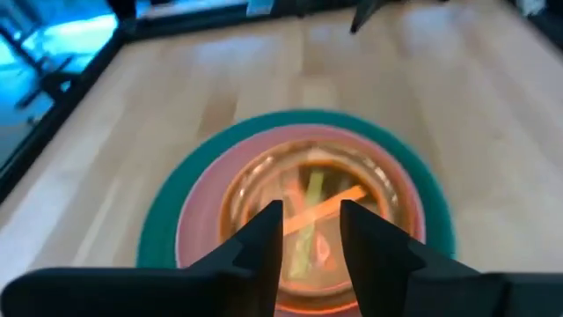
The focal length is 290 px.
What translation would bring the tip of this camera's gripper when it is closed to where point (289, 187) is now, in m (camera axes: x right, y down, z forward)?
(-0.005, 0.006, 0.164)

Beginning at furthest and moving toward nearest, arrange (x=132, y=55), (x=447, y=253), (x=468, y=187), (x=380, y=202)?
1. (x=132, y=55)
2. (x=468, y=187)
3. (x=380, y=202)
4. (x=447, y=253)

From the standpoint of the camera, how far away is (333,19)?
519mm

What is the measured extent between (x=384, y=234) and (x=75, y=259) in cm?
33.1

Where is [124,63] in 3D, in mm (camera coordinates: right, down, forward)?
(-310, -189, 547)

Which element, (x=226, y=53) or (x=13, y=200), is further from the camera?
(x=226, y=53)

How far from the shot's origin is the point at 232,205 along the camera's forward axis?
256mm

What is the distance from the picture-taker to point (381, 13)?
0.503 m

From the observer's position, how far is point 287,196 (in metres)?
0.268

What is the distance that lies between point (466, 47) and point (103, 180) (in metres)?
0.523

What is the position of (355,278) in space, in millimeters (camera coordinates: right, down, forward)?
(22, 36, 87)

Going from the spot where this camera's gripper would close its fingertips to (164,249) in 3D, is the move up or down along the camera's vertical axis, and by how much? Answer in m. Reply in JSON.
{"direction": "down", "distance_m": 0.053}

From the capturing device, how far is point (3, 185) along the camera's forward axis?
0.363 meters

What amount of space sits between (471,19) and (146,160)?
0.529 meters

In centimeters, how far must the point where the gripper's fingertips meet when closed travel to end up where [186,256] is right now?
15.5

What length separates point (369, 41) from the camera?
45.2 cm

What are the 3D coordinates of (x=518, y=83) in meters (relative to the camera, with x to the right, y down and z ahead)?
(0.284, -0.094, 0.341)

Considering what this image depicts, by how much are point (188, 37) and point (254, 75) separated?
22.5 centimetres

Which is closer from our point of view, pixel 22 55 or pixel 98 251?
pixel 98 251

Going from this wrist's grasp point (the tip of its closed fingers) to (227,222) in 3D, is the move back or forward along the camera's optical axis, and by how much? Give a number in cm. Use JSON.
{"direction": "forward", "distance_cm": 13.9}

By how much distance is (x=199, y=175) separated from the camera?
277 millimetres

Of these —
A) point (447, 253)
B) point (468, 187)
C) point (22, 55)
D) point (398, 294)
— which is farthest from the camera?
point (22, 55)

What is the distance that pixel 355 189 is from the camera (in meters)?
0.256

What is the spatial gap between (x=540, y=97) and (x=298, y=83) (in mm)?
289

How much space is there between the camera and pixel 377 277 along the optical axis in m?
0.072

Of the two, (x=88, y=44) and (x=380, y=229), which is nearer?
(x=380, y=229)

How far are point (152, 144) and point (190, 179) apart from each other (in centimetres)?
14.1
